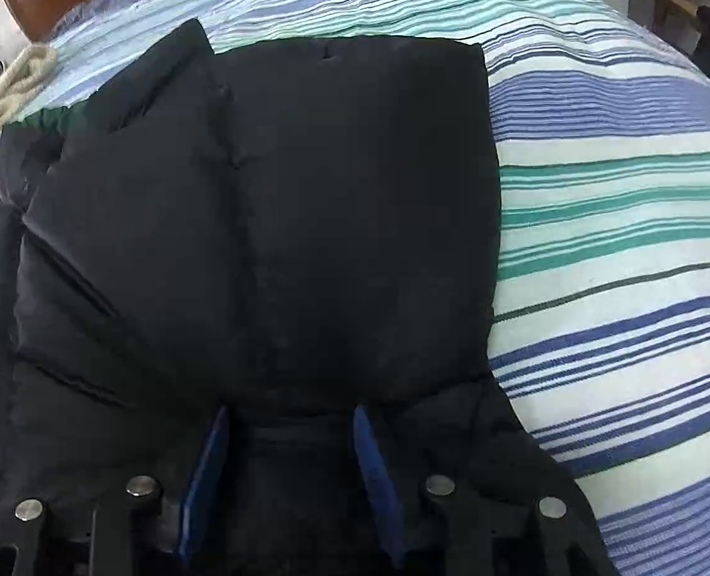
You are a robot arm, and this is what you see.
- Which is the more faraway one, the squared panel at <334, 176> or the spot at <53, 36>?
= spot at <53, 36>
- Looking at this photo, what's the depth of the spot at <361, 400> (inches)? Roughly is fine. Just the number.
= 4
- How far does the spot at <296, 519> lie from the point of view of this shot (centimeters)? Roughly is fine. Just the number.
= 9
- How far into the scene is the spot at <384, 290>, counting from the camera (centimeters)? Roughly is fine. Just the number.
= 12
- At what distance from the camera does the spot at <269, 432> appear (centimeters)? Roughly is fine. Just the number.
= 11
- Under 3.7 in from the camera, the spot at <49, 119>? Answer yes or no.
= no
